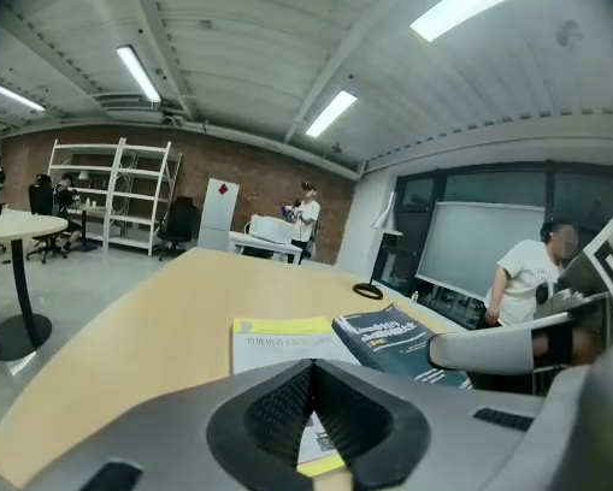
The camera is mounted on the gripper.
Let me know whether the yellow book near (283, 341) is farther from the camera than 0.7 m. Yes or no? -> no
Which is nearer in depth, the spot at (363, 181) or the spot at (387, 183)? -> the spot at (387, 183)
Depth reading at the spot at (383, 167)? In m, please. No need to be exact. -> 3.4 m
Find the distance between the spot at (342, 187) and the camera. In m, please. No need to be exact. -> 4.2 m
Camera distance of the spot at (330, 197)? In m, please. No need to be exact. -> 4.2 m
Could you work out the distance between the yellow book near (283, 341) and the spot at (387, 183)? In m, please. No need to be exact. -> 3.7 m
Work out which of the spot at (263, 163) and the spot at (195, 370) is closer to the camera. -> the spot at (195, 370)
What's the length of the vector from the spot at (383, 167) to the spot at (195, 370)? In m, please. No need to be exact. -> 4.1 m
